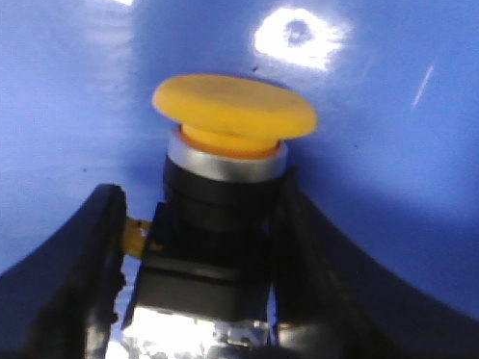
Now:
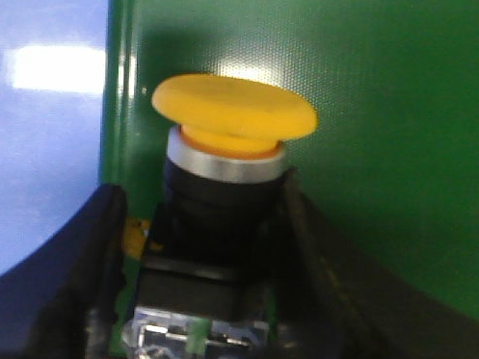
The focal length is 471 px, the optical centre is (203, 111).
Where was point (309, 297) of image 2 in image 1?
on the gripper
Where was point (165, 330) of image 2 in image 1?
moved
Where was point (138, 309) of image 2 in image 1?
moved
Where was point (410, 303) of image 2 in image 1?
on the gripper
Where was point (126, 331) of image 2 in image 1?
moved
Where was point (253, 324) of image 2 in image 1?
moved
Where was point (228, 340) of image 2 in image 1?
moved
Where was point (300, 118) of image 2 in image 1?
moved
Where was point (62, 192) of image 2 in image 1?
[367, 174]
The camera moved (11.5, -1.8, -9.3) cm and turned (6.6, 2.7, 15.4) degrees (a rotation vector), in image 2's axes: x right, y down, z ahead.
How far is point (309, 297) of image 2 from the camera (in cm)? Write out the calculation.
Match in image 1: it moves with the camera, so can't triangulate
Depth ≈ 8.6 cm
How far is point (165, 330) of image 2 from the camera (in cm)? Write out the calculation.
Match in image 1: it moved, so can't triangulate
Depth ≈ 11.4 cm
